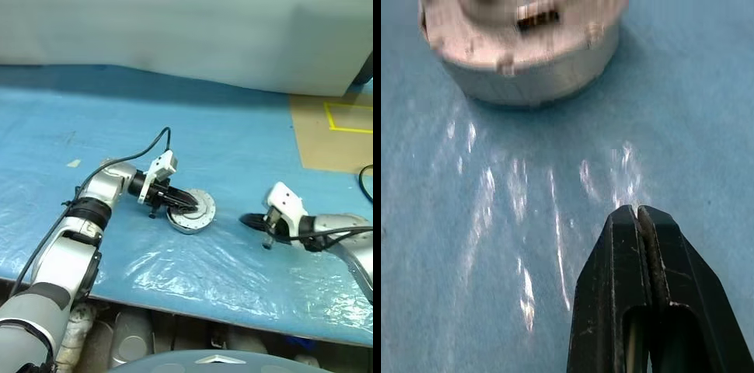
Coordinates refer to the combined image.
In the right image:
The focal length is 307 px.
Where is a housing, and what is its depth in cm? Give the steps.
Position in the image: (523, 54)
Edge pixels: (435, 52), (613, 52)
Apparent size = 613 − 435 = 178 px
True size ≈ 8.0 cm
Distance = focal length × true size ÷ apparent size = 307 × 8.0 ÷ 178 = 13.8 cm
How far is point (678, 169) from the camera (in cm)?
13.3
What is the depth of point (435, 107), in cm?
15.6
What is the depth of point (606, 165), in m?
0.136
